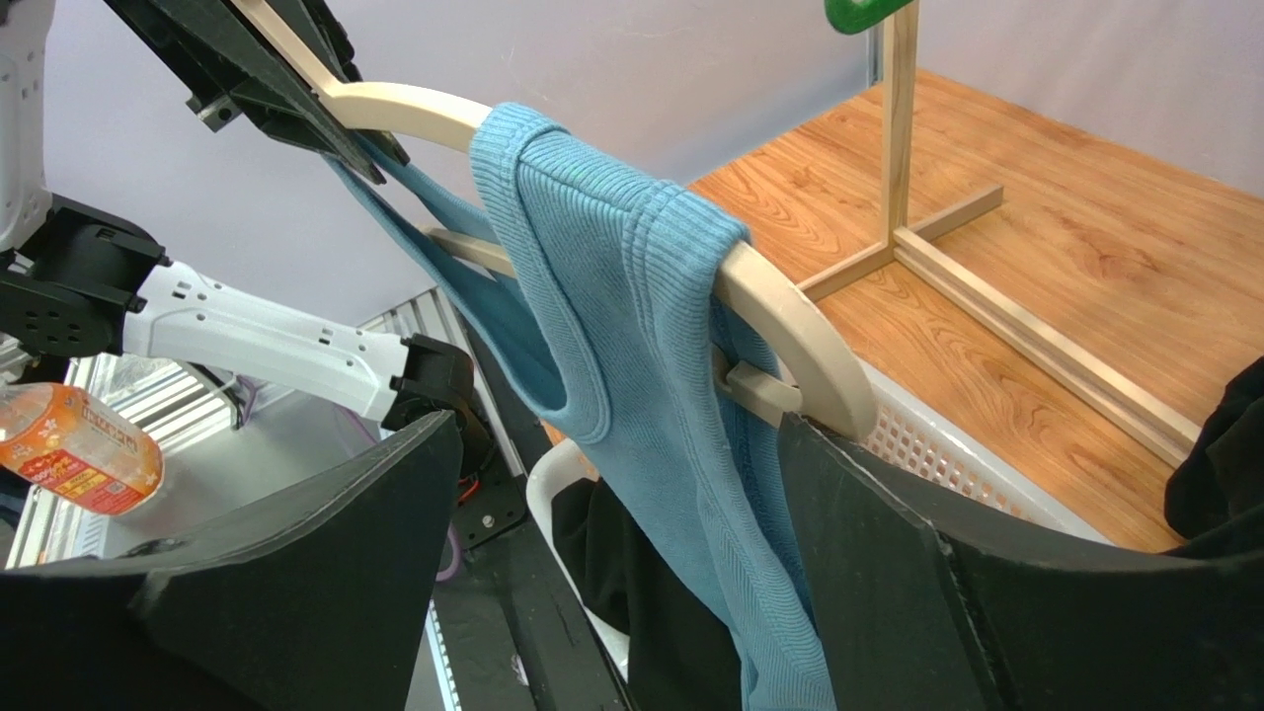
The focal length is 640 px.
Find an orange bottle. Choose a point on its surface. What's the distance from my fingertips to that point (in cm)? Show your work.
Where the fingertips would meet: pixel (621, 427), depth ~ 14.9 cm
Orange bottle: pixel (76, 450), depth ~ 67.0 cm
Forward = object depth - fingertip depth = 67.0 - 14.9 = 52.1 cm
Right of the fingertips ~ -58.1 cm
Down from the fingertips ~ 8.6 cm
Straight-line distance = sqrt(forward**2 + right**2 + down**2) = sqrt(52.1**2 + (-58.1)**2 + 8.6**2) = 78.5 cm
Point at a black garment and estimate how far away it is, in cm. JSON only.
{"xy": [682, 655], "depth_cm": 35.7}
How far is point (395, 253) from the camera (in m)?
0.826
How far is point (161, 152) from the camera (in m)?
0.648
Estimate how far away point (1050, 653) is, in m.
0.057
